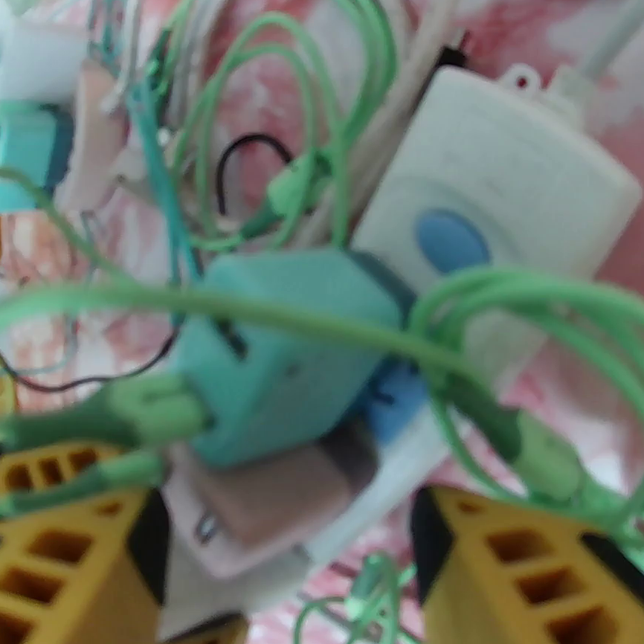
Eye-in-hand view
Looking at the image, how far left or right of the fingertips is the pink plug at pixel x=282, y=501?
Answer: Left 4 mm
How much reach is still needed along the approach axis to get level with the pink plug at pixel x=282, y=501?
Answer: 11 mm
